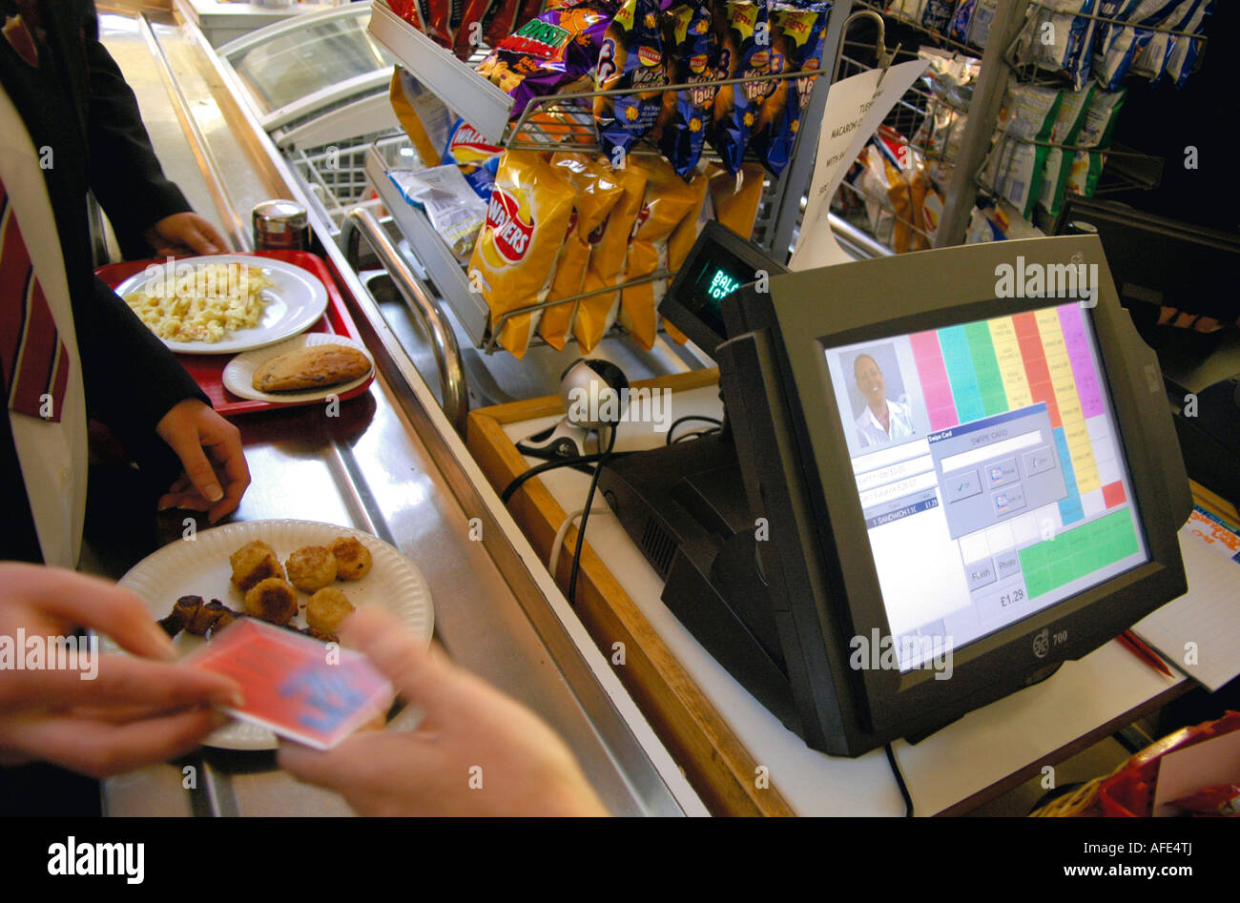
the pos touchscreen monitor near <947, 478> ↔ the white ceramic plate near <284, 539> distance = 502 mm.
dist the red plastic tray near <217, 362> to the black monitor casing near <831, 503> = 706 mm.
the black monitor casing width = 290 mm.
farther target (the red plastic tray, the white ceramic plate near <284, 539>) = The red plastic tray.
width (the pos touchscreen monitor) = 332 mm.
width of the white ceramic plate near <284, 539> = 233 mm.
